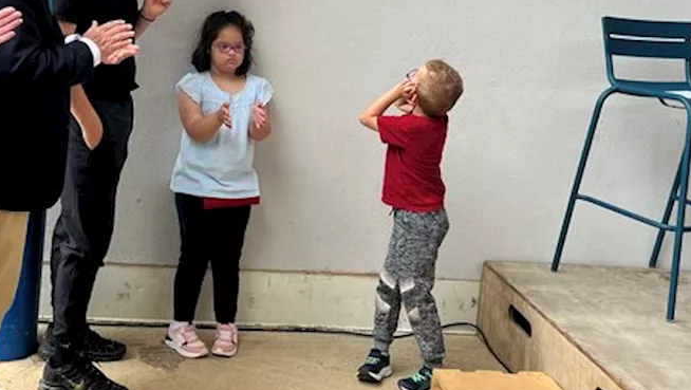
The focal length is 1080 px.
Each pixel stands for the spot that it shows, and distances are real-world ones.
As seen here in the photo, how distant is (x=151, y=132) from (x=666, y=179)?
6.87 feet

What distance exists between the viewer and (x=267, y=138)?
4189mm

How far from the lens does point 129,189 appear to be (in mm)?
4106

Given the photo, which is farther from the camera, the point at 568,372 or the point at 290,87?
the point at 290,87

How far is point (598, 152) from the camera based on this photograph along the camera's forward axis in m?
4.50

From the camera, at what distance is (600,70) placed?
14.6 feet

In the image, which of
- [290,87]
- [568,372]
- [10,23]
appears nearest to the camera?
[10,23]

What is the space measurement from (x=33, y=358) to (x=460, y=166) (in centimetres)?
181

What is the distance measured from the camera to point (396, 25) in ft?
13.9

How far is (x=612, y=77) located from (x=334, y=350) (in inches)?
57.4

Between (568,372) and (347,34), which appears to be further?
(347,34)

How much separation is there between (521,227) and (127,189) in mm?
1588

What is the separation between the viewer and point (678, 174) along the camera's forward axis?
4.44 meters

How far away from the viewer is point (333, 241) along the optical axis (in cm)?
431

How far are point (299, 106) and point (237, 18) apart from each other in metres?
0.45

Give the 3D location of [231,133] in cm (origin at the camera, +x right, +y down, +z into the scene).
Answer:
(-41, -22, 391)

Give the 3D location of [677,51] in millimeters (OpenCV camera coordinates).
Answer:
(1270, -556, 4303)

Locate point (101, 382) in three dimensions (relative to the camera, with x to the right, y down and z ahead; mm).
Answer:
(-760, 585, 3352)

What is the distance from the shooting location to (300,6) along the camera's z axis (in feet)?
13.6

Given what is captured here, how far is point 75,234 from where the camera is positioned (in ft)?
11.3

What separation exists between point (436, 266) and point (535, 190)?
498mm

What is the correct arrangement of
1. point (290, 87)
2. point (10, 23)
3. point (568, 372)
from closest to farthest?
point (10, 23), point (568, 372), point (290, 87)
